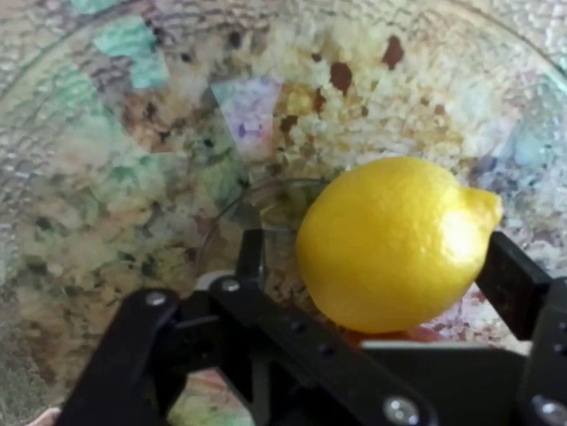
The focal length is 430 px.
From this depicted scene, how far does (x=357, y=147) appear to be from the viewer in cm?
17.4

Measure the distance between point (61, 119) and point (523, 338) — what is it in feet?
0.573

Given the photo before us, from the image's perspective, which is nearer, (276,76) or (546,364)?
(546,364)

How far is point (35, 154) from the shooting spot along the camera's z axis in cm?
16.6

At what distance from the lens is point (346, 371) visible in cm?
7.7

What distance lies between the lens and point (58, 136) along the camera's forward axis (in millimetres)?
164

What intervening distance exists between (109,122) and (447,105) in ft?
0.428

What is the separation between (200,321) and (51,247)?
0.099 meters

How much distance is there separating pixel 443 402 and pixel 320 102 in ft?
0.385

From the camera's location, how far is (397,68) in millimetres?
164

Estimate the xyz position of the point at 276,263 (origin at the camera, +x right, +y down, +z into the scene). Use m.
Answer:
(-0.003, 0.022, 0.189)

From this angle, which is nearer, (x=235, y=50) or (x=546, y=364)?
(x=546, y=364)

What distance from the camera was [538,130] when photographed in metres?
0.178

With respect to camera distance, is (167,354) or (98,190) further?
(98,190)

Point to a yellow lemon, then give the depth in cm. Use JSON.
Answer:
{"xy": [391, 243], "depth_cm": 13.4}

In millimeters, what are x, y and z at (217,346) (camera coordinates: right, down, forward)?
(-18, 36, 117)

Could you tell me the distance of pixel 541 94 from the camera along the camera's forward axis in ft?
0.567

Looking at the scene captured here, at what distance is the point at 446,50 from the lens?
0.537 feet
